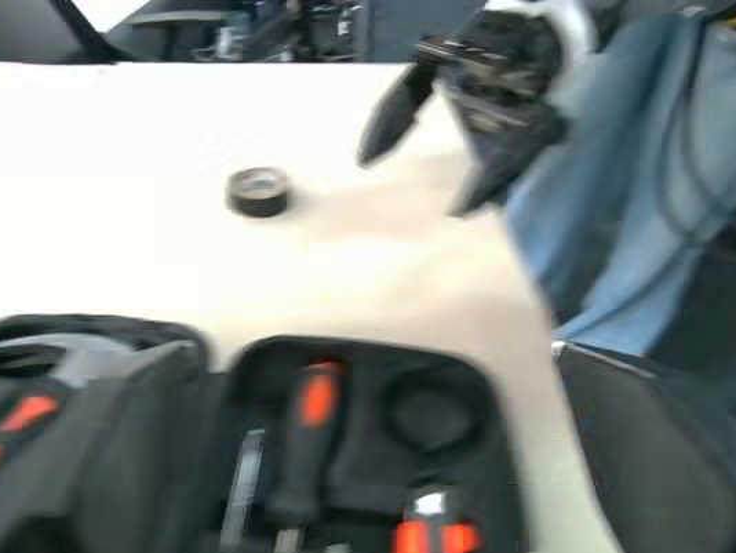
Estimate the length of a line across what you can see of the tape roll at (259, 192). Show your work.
True span ≈ 4.8 cm
Edges: (226, 192), (287, 192)
Span in the image = 287 - 226 = 61 px
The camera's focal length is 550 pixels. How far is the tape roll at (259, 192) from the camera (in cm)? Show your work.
Depth = focal length * true span / span in the image = 550 * 4.8 / 61 = 43.3 cm
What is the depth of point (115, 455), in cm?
7.1
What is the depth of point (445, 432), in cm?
27.0
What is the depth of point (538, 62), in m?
0.304
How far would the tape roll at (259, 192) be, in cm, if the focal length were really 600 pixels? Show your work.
Depth = focal length * true span / span in the image = 600 * 4.8 / 61 = 47.2 cm
